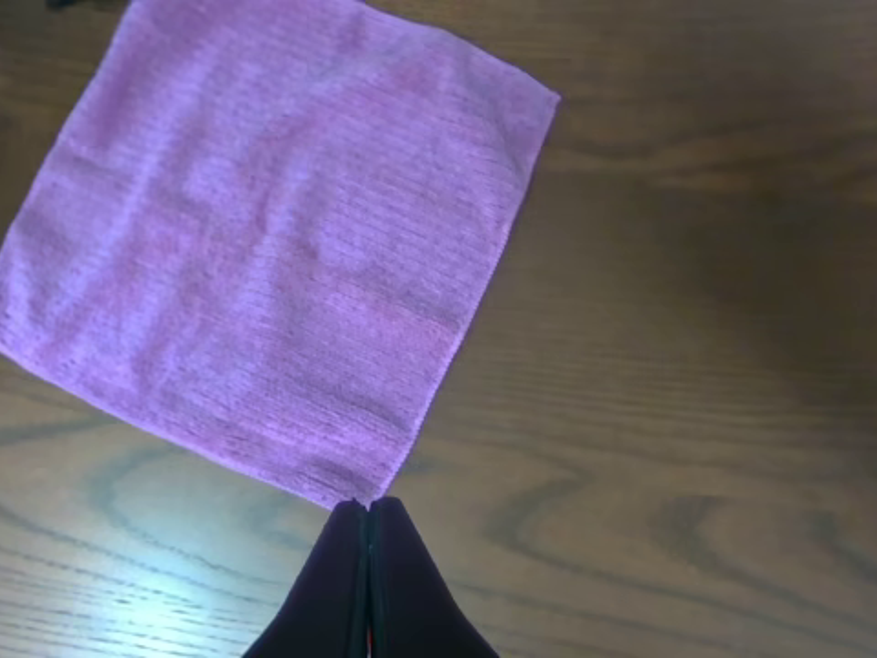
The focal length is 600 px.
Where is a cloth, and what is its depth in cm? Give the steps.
Pixel: (232, 286)
Opposite edges: (67, 124), (472, 313)
Span in pixels = √((472 − 67)² + (313 − 124)²) = 447 px
True span ≈ 29.0 cm
Depth = focal length × true span / span in pixels = 600 × 29.0 / 447 = 38.9 cm
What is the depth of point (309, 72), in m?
0.380
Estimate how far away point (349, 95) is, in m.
0.375
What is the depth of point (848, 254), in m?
0.341
